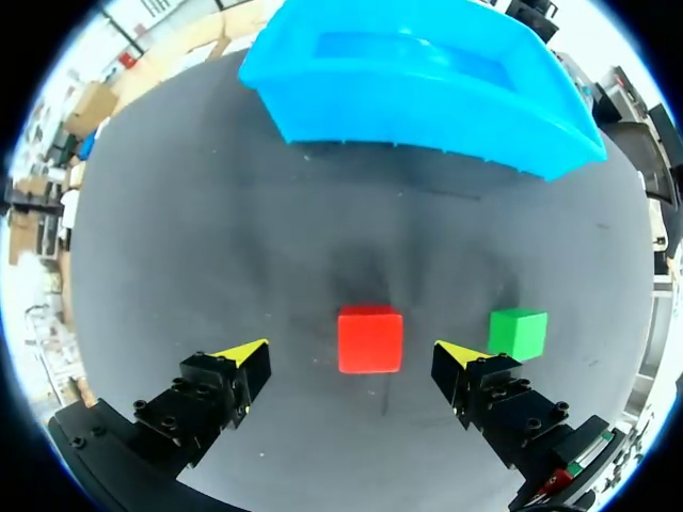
the red cube located at (370, 337) observed depth (centimetres): 10.0
the green cube located at (520, 331) observed depth (centimetres): 10.0
the blue plastic box located at (428, 79) observed depth (centimetres): 6.6
